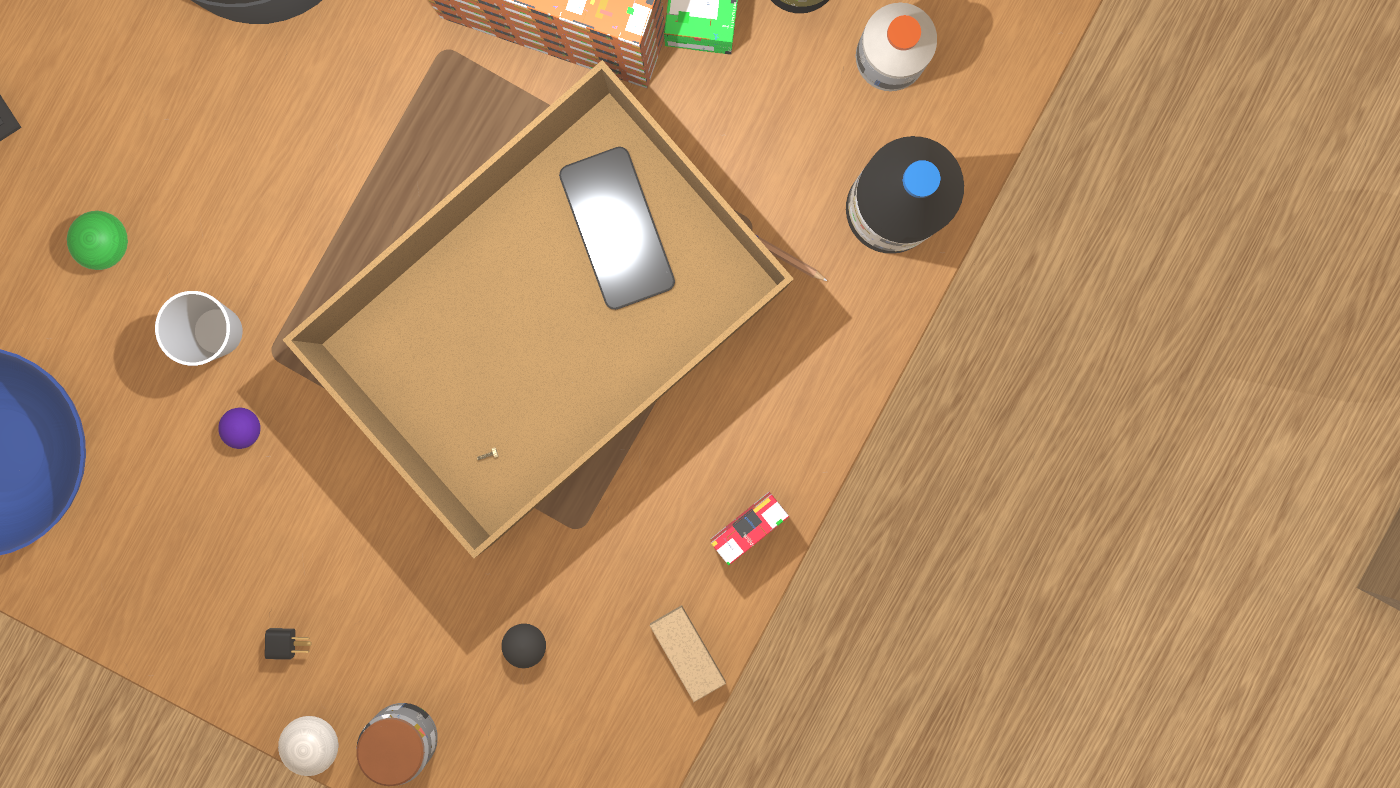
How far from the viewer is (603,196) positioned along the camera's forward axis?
2.187 metres

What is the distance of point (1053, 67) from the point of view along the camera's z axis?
2.199 meters

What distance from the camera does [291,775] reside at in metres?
3.118

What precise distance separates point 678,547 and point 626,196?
34.3 cm

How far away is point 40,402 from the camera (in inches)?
86.10

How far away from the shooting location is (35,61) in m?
2.199

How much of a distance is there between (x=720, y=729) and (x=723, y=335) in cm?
120.4

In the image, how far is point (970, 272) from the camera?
3.116 meters

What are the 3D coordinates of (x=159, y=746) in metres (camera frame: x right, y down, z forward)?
(-0.743, 0.484, 3.118)

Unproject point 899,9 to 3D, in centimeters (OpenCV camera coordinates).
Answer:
(18.3, -35.3, 208.3)

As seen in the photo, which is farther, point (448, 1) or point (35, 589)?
point (35, 589)

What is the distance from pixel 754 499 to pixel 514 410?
0.248 meters

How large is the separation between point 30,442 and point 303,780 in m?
1.047

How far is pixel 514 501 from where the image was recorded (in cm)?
219.6

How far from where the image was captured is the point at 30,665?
3118 millimetres

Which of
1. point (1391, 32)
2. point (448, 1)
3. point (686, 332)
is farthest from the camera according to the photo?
point (1391, 32)

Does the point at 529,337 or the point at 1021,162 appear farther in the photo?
the point at 1021,162

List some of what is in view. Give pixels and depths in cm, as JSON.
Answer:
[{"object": "ball", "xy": [308, 745], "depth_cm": 214.4}, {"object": "phone", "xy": [617, 228], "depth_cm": 218.8}]
